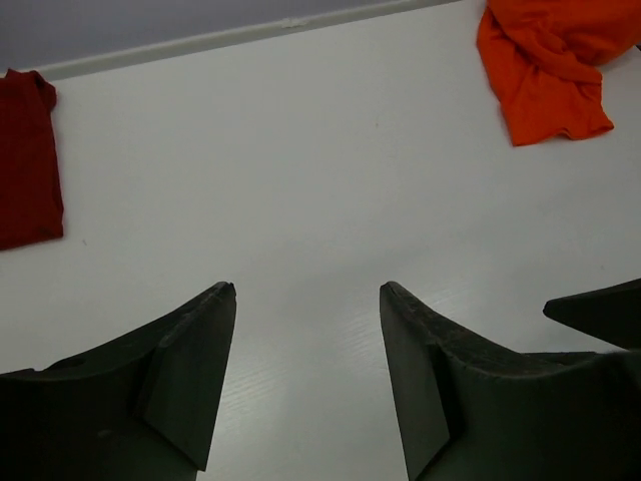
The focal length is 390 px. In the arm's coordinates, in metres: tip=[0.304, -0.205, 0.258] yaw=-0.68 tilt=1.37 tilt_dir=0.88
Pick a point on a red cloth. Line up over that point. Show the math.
Red cloth: pixel (30, 180)
Spot straight below the gripper: (302, 383)
Gap right in the picture ≈ -0.298 m
Gap up in the picture ≈ 0.203 m
Picture right, in the arm's axes = (cos(yaw), sin(yaw)) = (cos(-0.68), sin(-0.68)) = (0.778, -0.629)
Picture up, in the arm's axes = (-sin(yaw), cos(yaw)) = (0.629, 0.778)
Move = gap right · picture right + gap up · picture up = -0.298 · (0.778, -0.629) + 0.203 · (0.629, 0.778) = (-0.104, 0.345) m
Goal = tip + move = (0.304, -0.205) + (-0.104, 0.345) = (0.200, 0.140) m
Length of the move = √((-0.104)² + 0.345²) = 0.360 m
Lined up to begin with (within 0.02 m)? 0.360 ≥ 0.02, so no
